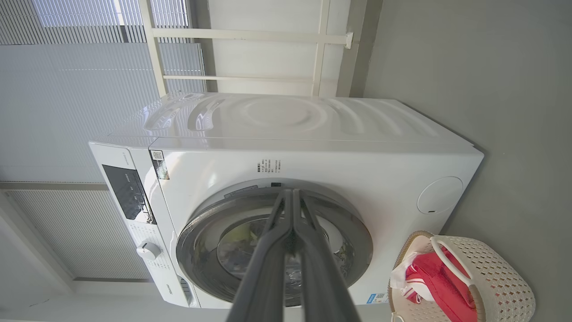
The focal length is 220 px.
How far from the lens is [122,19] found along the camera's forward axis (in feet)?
3.164

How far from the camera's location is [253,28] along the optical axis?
3.257ft

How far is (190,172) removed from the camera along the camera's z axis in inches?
15.22

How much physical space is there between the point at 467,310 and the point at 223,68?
1185 millimetres

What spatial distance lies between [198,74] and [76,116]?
29.05 inches

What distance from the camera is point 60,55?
40.08 inches

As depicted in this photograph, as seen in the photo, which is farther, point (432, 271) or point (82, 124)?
point (82, 124)

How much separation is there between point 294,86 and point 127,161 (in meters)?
0.897

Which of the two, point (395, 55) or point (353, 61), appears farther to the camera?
point (353, 61)

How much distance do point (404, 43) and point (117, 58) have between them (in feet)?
4.138

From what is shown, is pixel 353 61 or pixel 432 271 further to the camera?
pixel 353 61

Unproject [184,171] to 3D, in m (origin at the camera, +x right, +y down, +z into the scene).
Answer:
(-0.175, 0.018, 0.386)

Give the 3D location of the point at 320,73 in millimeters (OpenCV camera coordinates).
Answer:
(175, -430, 1066)

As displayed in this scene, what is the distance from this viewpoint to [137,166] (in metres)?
0.383

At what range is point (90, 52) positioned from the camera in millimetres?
1018

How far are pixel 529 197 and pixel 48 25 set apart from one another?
1.777m

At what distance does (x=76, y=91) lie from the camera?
109.8 cm

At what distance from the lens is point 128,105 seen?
1.145m

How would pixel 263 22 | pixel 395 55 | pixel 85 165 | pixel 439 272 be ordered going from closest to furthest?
pixel 439 272 < pixel 395 55 < pixel 263 22 < pixel 85 165

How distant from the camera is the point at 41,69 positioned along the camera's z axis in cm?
103.5

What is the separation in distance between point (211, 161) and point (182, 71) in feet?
2.925

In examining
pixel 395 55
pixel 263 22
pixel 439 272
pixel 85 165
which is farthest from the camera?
pixel 85 165

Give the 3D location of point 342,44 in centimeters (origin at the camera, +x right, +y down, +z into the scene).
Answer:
(27.7, -55.7, 103.1)
